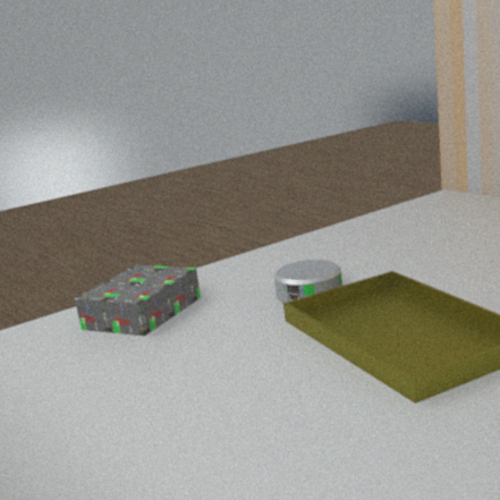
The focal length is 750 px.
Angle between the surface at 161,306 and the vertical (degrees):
0
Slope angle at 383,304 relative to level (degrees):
0
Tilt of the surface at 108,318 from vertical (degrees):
0
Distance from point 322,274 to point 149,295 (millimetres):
209
